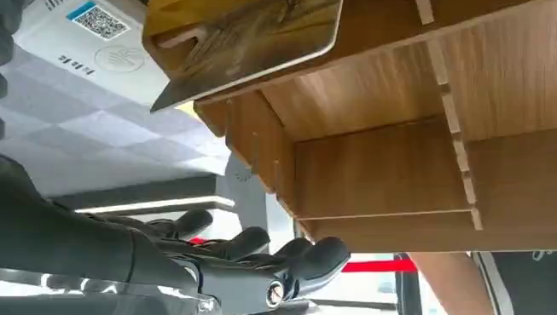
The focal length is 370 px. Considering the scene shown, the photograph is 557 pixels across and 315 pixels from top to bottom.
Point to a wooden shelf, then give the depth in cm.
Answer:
(437, 158), 20.5 cm

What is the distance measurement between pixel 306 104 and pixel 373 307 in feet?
12.227

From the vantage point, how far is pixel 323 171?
0.233 m

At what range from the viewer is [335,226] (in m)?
0.249

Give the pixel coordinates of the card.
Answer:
[258, 36]

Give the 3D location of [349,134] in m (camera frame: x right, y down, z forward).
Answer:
(0.044, -0.014, 0.234)

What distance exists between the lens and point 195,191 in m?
3.568

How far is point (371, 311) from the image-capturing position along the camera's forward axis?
3.564 m

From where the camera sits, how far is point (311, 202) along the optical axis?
0.230 meters

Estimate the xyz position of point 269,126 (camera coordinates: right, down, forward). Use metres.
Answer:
(-0.006, -0.019, 0.221)

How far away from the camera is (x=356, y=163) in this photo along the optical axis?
8.85 inches

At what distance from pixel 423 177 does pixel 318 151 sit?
6.5cm

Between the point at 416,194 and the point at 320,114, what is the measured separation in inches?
2.78

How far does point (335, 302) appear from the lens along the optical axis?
3.701 metres

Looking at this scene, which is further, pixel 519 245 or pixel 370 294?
pixel 370 294

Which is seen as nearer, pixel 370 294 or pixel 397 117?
pixel 397 117

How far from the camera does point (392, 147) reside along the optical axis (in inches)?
8.57

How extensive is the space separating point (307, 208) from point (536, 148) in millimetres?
129
